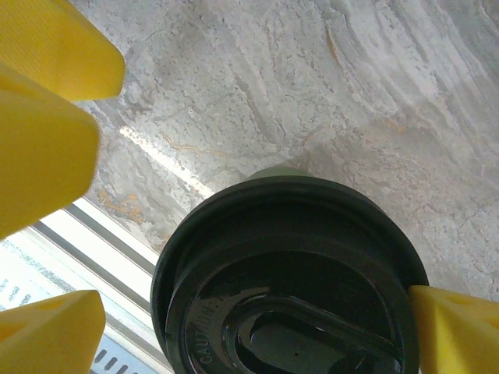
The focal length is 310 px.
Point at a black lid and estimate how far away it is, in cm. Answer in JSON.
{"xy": [286, 274], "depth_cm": 7.9}
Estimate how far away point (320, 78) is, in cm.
18.2
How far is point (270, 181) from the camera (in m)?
0.088
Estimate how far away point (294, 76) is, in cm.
18.4
